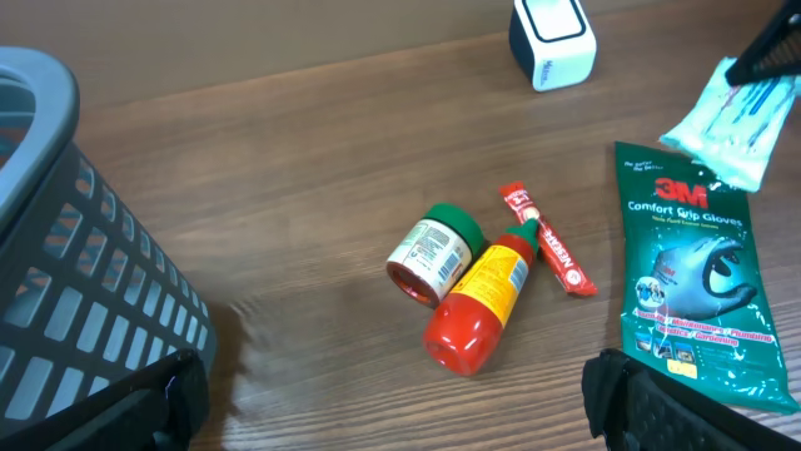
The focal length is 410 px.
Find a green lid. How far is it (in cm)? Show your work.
Pixel: (446, 213)
Edges: (433, 205), (483, 245)
Size in the image = √((483 − 433)² + (245 − 205)²) = 64 px
Actual size ≈ 6.4 cm
Depth = focal length × actual size / size in the image = 410 × 6.4 / 64 = 41.0 cm
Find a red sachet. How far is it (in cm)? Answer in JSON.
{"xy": [577, 283], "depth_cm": 40.3}
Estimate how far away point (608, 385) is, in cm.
9.0
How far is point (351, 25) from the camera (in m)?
0.597
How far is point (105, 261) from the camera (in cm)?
23.5
